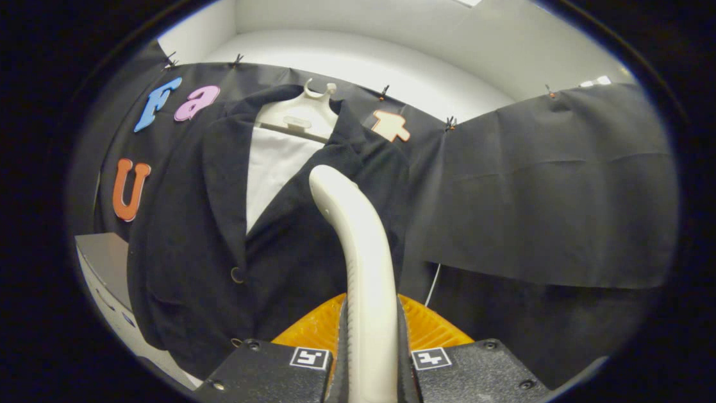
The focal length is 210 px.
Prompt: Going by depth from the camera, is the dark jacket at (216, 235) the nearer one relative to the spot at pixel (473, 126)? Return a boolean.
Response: True

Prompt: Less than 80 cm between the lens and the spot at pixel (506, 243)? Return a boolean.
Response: True

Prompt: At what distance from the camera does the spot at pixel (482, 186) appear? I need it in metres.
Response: 0.637 m

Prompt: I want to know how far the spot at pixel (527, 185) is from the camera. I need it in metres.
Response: 0.450 m

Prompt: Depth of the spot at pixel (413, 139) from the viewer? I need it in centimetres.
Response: 92.2 cm

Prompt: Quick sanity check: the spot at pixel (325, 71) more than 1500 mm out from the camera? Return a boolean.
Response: False

